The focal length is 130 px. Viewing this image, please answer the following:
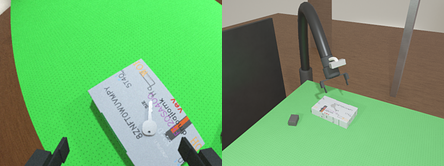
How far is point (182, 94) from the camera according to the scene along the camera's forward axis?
231mm

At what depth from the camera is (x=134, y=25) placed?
32.4cm

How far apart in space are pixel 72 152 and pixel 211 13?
61.3 cm

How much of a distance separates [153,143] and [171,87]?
124mm

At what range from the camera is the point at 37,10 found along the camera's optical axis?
1.538 ft

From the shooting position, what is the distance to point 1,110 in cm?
111.2

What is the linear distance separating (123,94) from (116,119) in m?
0.042

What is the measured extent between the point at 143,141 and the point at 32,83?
0.955 feet

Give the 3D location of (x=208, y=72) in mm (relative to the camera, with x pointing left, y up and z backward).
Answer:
(-227, 31, -242)

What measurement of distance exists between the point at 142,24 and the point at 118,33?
7.4 centimetres

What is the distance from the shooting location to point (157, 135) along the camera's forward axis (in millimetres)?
173

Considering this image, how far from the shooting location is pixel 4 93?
119.8cm

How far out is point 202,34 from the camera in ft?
0.950

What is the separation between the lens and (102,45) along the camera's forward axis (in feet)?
1.001

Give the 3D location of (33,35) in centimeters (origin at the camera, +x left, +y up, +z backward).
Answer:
(26.8, 17.0, -37.8)

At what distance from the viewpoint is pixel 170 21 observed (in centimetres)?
31.9

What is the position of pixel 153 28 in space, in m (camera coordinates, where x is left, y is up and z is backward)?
(-0.110, 0.146, -0.311)
